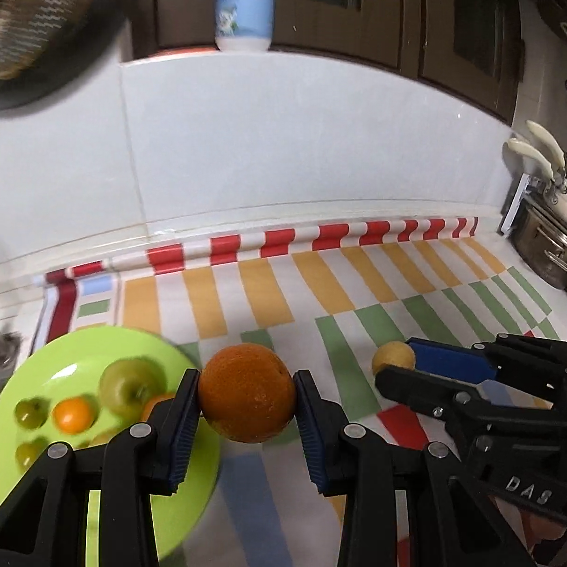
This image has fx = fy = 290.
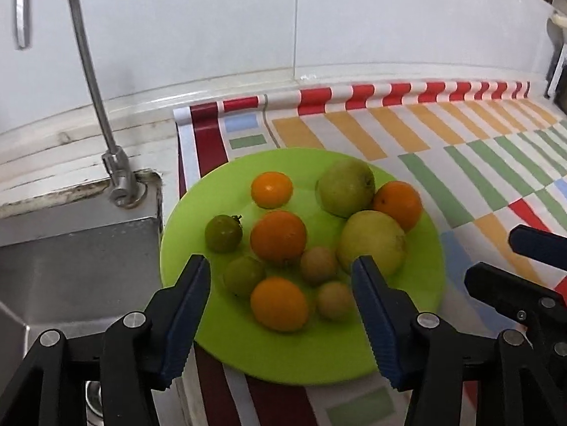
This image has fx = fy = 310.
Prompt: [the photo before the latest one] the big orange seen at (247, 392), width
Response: Width-wise, the big orange seen at (247, 392) comes in at 0.037 meters.

